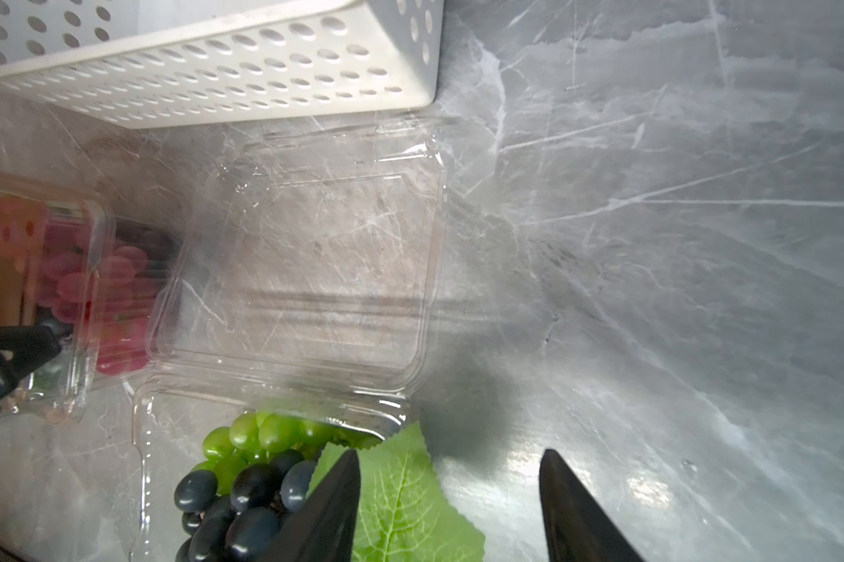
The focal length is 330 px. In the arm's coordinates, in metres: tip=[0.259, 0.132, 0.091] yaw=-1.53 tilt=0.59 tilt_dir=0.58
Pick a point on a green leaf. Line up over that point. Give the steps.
Green leaf: pixel (416, 540)
Going straight down, the gripper lands at: (501, 390)
Offset right in the image ~ -0.019 m
Offset up in the image ~ -0.036 m
Image right, in the arm's axes = (cos(yaw), sin(yaw)) = (cos(-1.53), sin(-1.53)) = (0.041, -0.999)
Image up, in the arm's axes = (-sin(yaw), cos(yaw)) = (0.999, 0.041)
Move = offset right * image right + offset up * image up = -0.019 * (0.041, -0.999) + (-0.036) * (0.999, 0.041) = (-0.037, 0.018) m
Target = tip + move = (0.259, 0.132) + (-0.037, 0.018) = (0.222, 0.150) m
Length of the move = sqrt((-0.037)**2 + 0.018**2) = 0.041 m
Lined up before the move (within 0.02 m)? 0.041 >= 0.02, so no
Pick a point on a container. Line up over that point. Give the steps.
Container: pixel (290, 324)
Going straight down, the gripper lands at: (501, 390)
Offset right in the image ~ -0.141 m
Offset up in the image ~ 0.028 m
Image right, in the arm's axes = (cos(yaw), sin(yaw)) = (cos(-1.53), sin(-1.53)) = (0.041, -0.999)
Image up, in the arm's axes = (-sin(yaw), cos(yaw)) = (0.999, 0.041)
Move = offset right * image right + offset up * image up = -0.141 * (0.041, -0.999) + 0.028 * (0.999, 0.041) = (0.022, 0.142) m
Target = tip + move = (0.259, 0.132) + (0.022, 0.142) = (0.281, 0.274) m
Length of the move = sqrt(0.022**2 + 0.142**2) = 0.144 m
Lined up before the move (within 0.02 m)? 0.144 >= 0.02, so no
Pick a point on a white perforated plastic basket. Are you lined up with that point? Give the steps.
White perforated plastic basket: pixel (138, 63)
Going straight down, the gripper lands at: (501, 390)
Offset right in the image ~ -0.170 m
Offset up in the image ~ 0.155 m
Image right, in the arm's axes = (cos(yaw), sin(yaw)) = (cos(-1.53), sin(-1.53)) = (0.041, -0.999)
Image up, in the arm's axes = (-sin(yaw), cos(yaw)) = (0.999, 0.041)
Move = offset right * image right + offset up * image up = -0.170 * (0.041, -0.999) + 0.155 * (0.999, 0.041) = (0.148, 0.176) m
Target = tip + move = (0.259, 0.132) + (0.148, 0.176) = (0.407, 0.308) m
Length of the move = sqrt(0.148**2 + 0.176**2) = 0.230 m
Lined up (within 0.02 m)? 0.230 >= 0.02, so no
